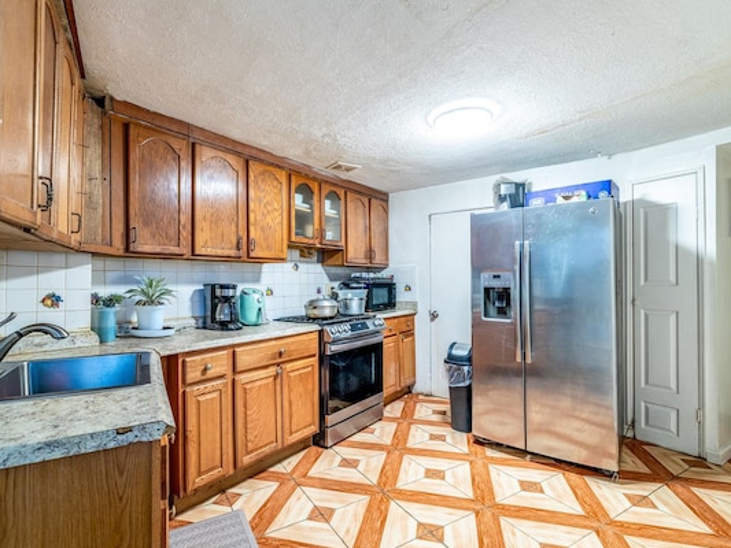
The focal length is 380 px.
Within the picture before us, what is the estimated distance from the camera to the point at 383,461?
8.00ft

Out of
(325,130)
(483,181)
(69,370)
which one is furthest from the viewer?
(483,181)

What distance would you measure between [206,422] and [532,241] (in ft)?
7.33

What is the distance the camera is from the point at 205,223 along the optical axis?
236 centimetres

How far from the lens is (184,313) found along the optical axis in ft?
8.42

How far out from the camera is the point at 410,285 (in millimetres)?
3975

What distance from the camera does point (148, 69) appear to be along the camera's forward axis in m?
1.68

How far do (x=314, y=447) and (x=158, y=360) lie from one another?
4.83 ft

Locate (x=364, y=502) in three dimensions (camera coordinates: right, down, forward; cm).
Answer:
(-1, 121, 198)

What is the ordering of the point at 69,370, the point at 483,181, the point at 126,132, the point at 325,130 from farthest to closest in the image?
1. the point at 483,181
2. the point at 325,130
3. the point at 126,132
4. the point at 69,370

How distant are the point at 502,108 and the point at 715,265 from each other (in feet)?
5.67

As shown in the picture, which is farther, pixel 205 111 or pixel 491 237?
pixel 491 237

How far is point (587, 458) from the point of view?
2.33 m

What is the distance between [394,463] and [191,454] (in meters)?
1.23

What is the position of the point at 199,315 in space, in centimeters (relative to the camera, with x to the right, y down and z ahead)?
(-119, 30, 266)

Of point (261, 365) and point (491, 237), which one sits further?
point (491, 237)

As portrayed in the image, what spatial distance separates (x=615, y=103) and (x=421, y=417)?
2561 mm

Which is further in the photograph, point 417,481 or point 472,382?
point 472,382

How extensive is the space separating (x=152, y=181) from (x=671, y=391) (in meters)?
3.60

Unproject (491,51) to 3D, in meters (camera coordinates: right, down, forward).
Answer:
(0.52, -0.92, 1.61)

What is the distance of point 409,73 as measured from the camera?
175 cm

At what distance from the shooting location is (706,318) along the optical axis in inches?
98.7

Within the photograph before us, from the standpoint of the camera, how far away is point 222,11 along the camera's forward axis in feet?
4.39
